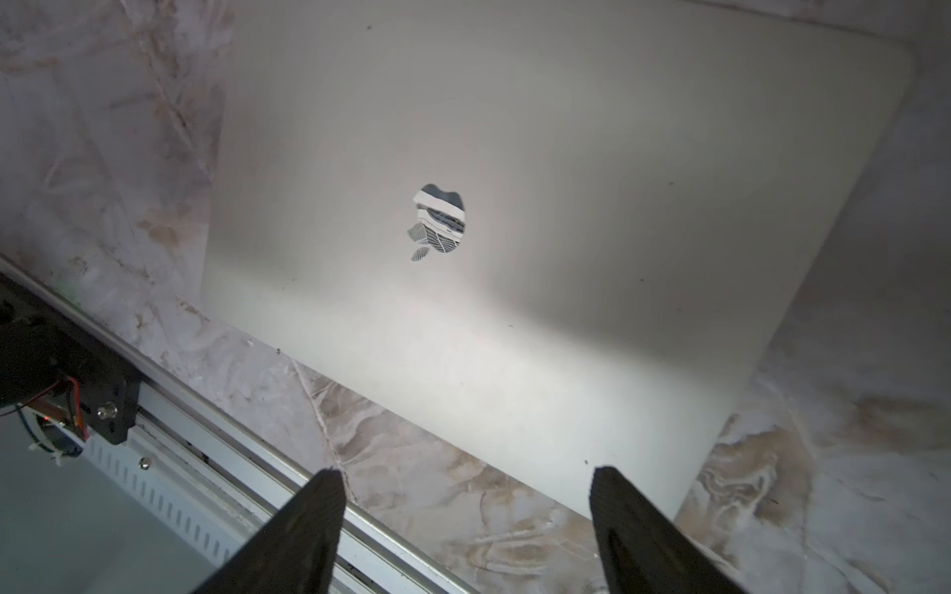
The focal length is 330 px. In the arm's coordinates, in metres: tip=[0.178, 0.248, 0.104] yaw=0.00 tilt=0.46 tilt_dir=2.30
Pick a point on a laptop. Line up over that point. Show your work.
Laptop: pixel (530, 196)
Spot straight below the gripper: (523, 375)
Gap right in the picture ≈ 0.002 m
Gap up in the picture ≈ 0.087 m
Picture right, in the arm's axes = (cos(yaw), sin(yaw)) = (cos(0.00), sin(0.00)) = (1.000, 0.000)
Picture up, in the arm's axes = (-sin(yaw), cos(yaw)) = (0.000, 1.000)
Move = gap right · picture right + gap up · picture up = 0.002 · (1.000, 0.000) + 0.087 · (0.000, 1.000) = (0.002, 0.087) m
Goal = tip + move = (0.178, 0.248) + (0.002, 0.087) = (0.180, 0.335) m
Length of the move = √(0.002² + 0.087²) = 0.087 m
Already lined up (within 0.02 m)? 0.087 ≥ 0.02, so no
